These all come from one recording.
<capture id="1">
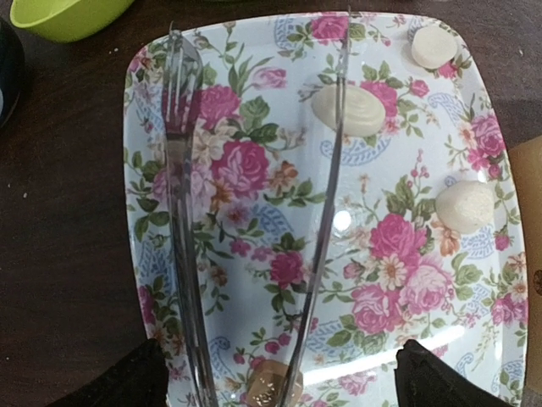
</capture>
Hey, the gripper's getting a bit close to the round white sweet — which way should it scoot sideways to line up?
right
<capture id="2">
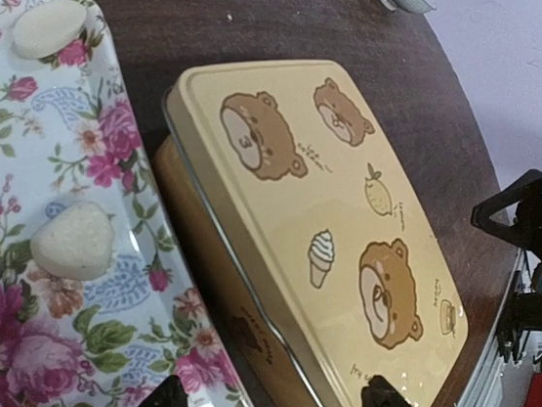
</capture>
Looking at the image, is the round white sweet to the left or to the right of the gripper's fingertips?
left
